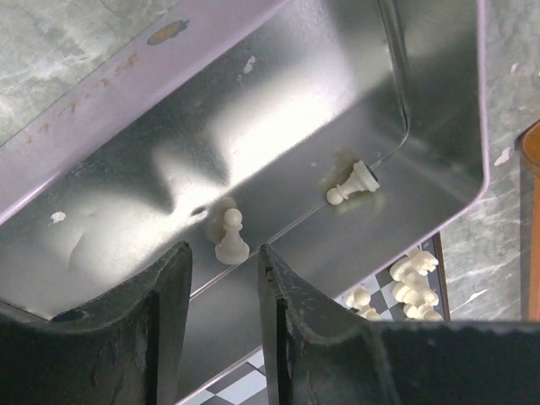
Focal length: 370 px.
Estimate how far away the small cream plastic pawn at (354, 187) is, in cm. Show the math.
Actual size: about 2.2 cm
Edges: (337, 205), (370, 172)
Size in pixels = sqrt((370 - 337)^2 + (205 - 172)^2) = 47 px
Depth = focal length * actual size / size in pixels = 370 * 2.2 / 47 = 17.3 cm
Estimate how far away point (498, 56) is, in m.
0.17
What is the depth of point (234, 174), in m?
0.15
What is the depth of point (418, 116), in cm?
15.8
